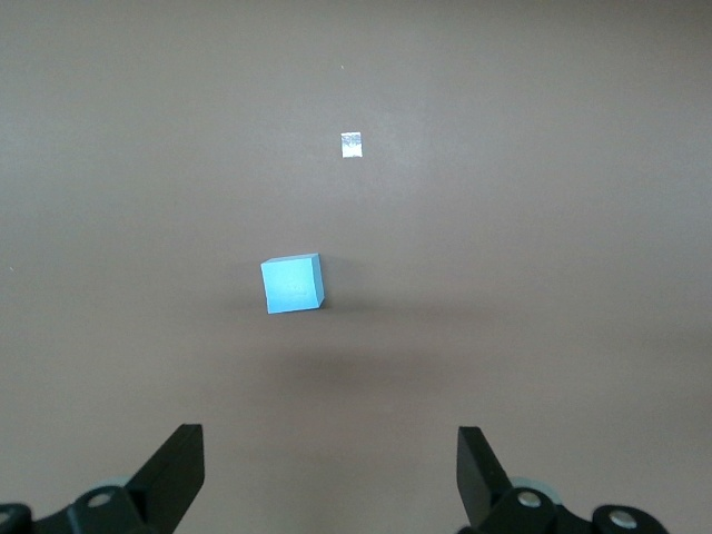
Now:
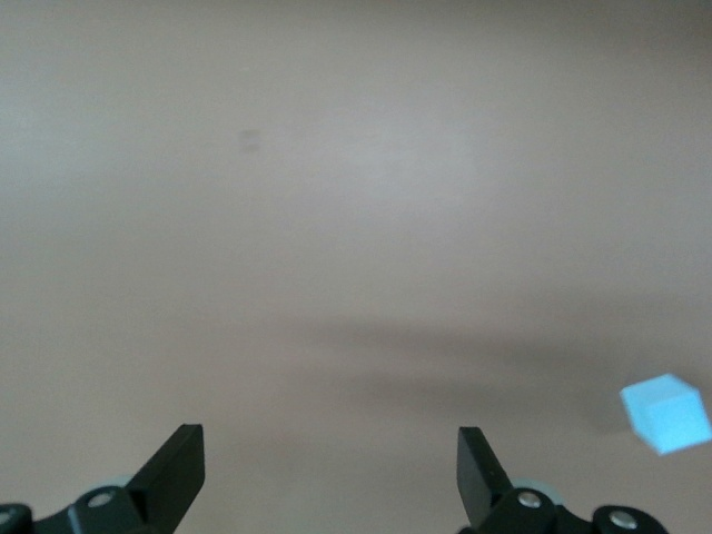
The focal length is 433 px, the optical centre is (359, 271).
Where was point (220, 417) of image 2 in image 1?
[338, 436]
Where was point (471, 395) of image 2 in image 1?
[597, 386]
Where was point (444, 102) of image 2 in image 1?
[566, 93]
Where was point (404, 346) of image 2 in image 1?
[530, 344]
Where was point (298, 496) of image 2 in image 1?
[424, 506]
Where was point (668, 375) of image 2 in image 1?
out of view
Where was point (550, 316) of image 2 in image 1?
[673, 302]
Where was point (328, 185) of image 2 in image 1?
[447, 185]
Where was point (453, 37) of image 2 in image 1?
[574, 23]
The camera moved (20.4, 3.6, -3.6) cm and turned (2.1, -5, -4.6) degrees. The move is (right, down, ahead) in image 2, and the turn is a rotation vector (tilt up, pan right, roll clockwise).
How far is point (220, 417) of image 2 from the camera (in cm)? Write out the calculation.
Match in image 1: (338, 436)
Lens distortion: small
Without the rotation = (338, 436) rotated by (-2.1, 5, 4.6) degrees = (362, 453)
Parallax in x = 362 - 220 = 142 px
Pixels from centre = 362 - 359 = 3 px
Depth = (focal length * move right - pixels from centre * move ahead) / parallax = (433 * 20.4 - 3 * (-3.6)) / 142 = (8833.2 - (-10.8)) / 142 = 8844 / 142 = 62.3 cm
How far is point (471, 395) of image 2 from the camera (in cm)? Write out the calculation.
Match in image 1: (597, 386)
Lens distortion: small
Without the rotation = (597, 386) rotated by (-2.1, 5, 4.6) degrees = (640, 432)
Parallax in x = 640 - 471 = 169 px
Pixels from centre = 640 - 359 = 281 px
Depth = (focal length * move right - pixels from centre * move ahead) / parallax = (433 * 20.4 - 281 * (-3.6)) / 169 = (8833.2 - (-1011.6)) / 169 = 9844.8 / 169 = 58.3 cm
